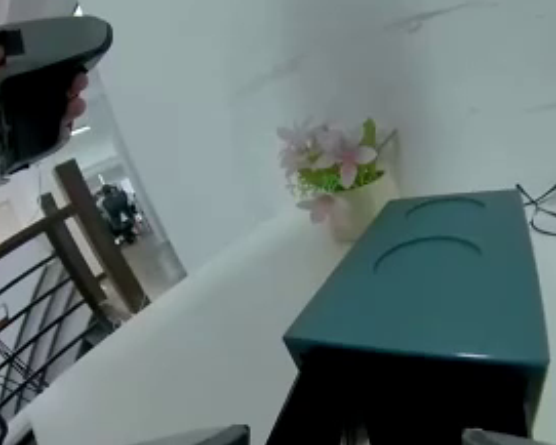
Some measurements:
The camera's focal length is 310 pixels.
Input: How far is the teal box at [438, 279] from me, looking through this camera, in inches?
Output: 7
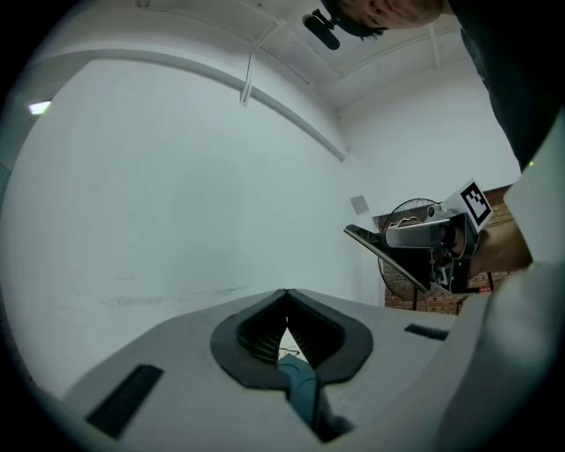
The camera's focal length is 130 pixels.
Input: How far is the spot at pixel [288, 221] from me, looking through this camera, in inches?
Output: 26
